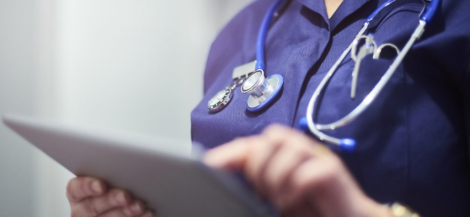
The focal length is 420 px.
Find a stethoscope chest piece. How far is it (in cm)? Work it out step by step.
Position in the image: (261, 89)
Edges: (246, 108), (276, 74)
Size in the image = sqrt((276 - 246)^2 + (108 - 74)^2) = 45 px
Actual size: about 4.3 cm
Depth = focal length * actual size / size in the image = 420 * 4.3 / 45 = 40.1 cm
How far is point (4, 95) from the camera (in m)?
0.567
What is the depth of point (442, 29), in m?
0.349
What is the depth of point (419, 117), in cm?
33.4
